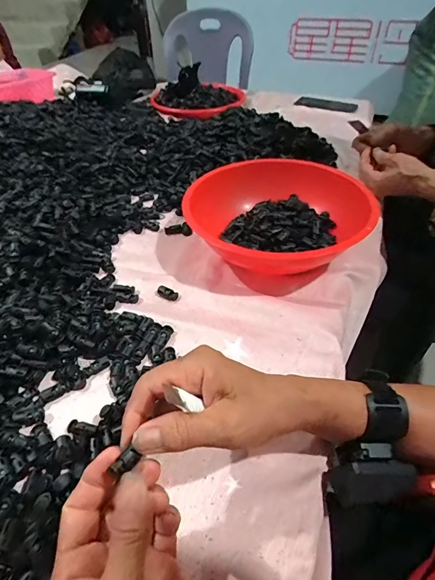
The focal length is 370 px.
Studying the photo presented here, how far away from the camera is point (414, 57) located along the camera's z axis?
1624 millimetres

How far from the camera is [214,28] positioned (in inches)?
49.60

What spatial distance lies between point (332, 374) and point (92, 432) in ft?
0.79

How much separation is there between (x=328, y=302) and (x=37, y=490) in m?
0.35

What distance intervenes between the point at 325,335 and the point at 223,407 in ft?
0.68

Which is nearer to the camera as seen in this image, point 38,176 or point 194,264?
point 194,264

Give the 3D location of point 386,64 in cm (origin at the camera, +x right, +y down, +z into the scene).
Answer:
(78.1, -104.3, 170.4)

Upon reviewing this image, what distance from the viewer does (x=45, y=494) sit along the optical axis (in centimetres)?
28.2

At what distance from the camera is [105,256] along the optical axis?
0.52 m

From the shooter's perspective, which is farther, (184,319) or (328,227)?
(328,227)

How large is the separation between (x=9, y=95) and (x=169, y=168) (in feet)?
1.99

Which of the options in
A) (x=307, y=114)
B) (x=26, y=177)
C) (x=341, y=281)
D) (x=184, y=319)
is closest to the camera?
(x=184, y=319)

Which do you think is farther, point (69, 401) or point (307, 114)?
point (307, 114)

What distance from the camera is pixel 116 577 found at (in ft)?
0.59

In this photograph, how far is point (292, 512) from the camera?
0.945 ft

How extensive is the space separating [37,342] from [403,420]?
35.4 cm

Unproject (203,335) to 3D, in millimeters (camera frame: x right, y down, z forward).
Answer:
(-16, 51, 416)

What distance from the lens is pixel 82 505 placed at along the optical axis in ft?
0.75

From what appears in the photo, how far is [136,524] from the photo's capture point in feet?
0.65

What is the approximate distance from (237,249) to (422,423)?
0.24 meters

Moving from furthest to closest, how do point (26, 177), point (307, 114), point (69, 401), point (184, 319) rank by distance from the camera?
1. point (307, 114)
2. point (26, 177)
3. point (184, 319)
4. point (69, 401)

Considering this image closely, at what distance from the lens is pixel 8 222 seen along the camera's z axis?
51.2cm

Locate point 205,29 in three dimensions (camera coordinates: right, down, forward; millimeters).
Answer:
(-44, -924, 1307)
